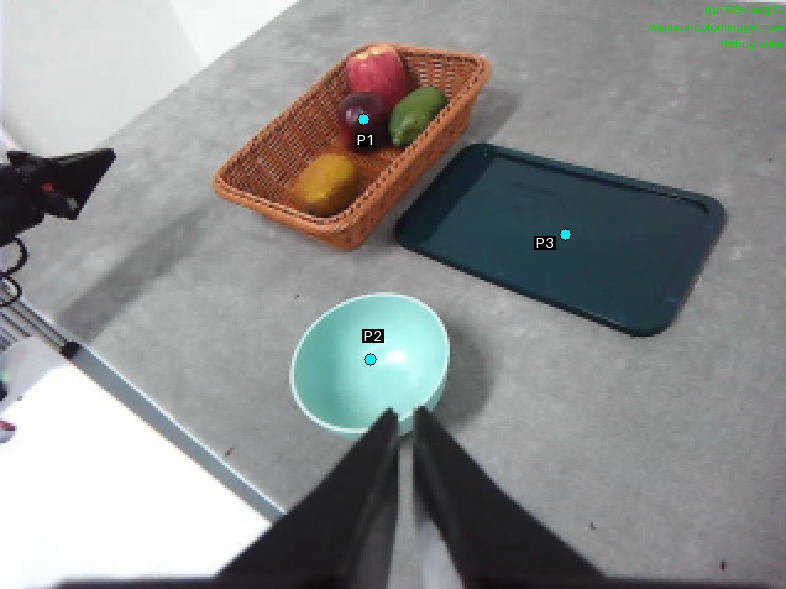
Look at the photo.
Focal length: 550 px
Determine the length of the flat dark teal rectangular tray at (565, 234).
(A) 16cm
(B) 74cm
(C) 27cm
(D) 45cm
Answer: (C)
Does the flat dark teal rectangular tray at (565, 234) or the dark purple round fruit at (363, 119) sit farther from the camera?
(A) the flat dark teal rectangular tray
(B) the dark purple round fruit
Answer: (B)
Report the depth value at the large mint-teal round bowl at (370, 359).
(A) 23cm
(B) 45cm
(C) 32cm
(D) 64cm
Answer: (B)
